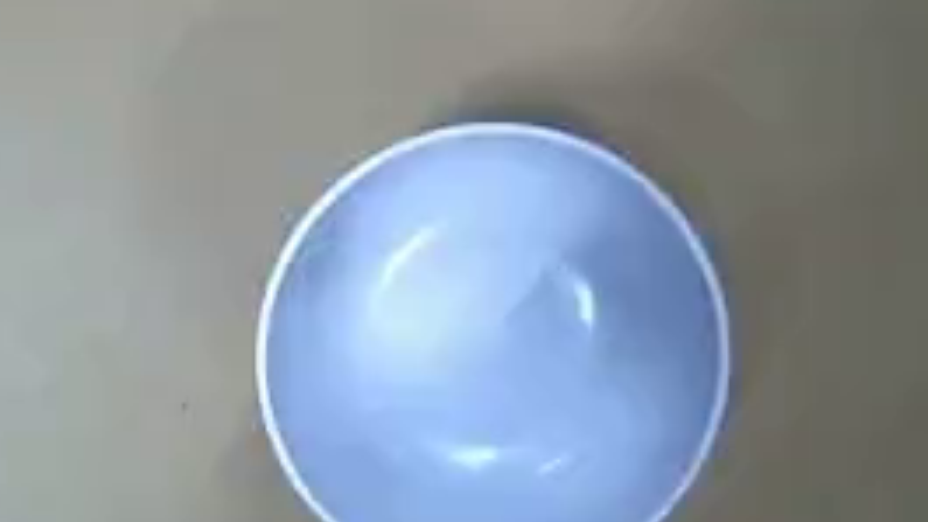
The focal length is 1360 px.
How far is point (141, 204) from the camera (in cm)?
43.6
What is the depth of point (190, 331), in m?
0.441
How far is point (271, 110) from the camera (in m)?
0.435
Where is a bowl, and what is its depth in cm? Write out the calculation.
Position in the image: (492, 352)
Edge pixels: (257, 357), (730, 357)
Size in pixels = 730 - 257 = 473 px
Physical size ≈ 14.0 cm
Distance from the camera = focal length × physical size / size in pixels = 1360 × 14.0 / 473 = 40.3 cm
